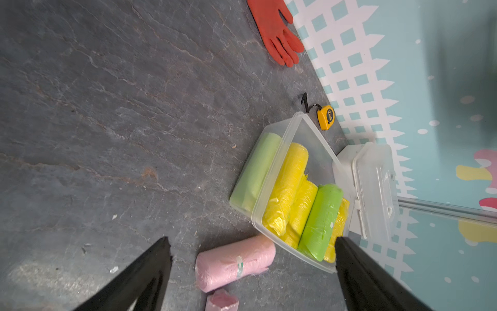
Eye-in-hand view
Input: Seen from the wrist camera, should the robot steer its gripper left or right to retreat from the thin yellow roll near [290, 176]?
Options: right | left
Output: left
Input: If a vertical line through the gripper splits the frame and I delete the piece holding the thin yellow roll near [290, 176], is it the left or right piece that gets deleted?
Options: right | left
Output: right
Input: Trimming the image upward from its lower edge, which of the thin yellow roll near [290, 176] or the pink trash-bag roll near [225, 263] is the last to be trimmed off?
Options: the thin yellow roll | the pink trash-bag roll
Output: the thin yellow roll
